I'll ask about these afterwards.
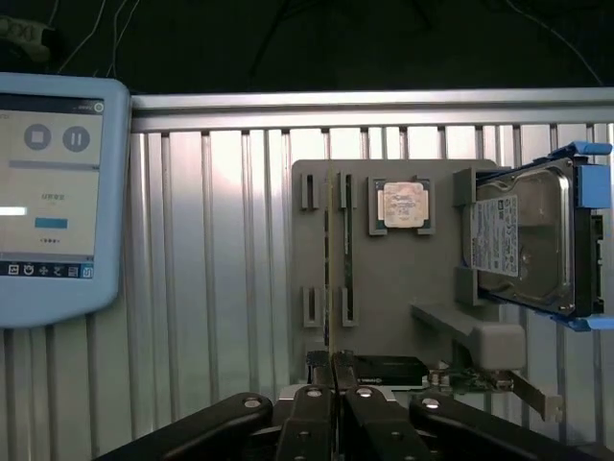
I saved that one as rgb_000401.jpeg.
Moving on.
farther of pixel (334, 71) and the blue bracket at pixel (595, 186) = pixel (334, 71)
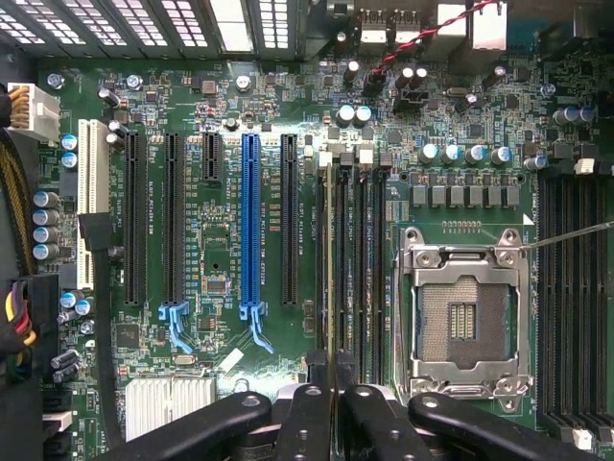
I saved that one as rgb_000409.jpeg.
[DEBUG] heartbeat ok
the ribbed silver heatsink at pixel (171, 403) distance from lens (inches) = 7.7
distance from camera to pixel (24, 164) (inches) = 7.5
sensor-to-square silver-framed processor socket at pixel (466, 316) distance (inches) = 8.1
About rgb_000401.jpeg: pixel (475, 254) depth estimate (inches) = 13.6
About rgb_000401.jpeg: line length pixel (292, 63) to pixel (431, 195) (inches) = 39.9
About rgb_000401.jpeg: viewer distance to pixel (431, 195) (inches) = 14.4
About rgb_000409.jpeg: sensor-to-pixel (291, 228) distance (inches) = 8.0
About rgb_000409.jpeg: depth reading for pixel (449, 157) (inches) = 8.0
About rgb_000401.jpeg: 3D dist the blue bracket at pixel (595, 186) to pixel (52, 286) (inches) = 16.5
